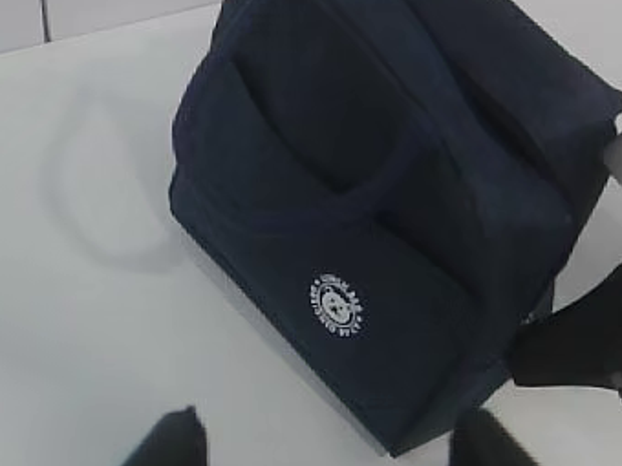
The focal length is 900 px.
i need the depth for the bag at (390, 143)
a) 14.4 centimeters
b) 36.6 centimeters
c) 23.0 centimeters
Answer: b
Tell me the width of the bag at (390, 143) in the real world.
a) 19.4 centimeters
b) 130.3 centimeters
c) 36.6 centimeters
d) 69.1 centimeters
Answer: a
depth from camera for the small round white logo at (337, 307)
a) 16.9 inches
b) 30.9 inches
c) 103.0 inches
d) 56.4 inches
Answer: a
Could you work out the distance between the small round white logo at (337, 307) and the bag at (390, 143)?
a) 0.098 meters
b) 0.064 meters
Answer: a
